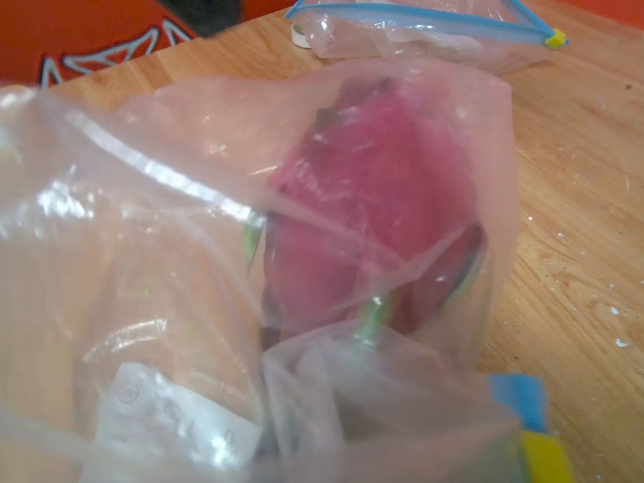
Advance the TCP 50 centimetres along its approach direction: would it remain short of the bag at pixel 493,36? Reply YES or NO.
NO

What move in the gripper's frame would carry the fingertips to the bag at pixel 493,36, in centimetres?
Go 16 centimetres to the right, 13 centimetres up and 24 centimetres forward.

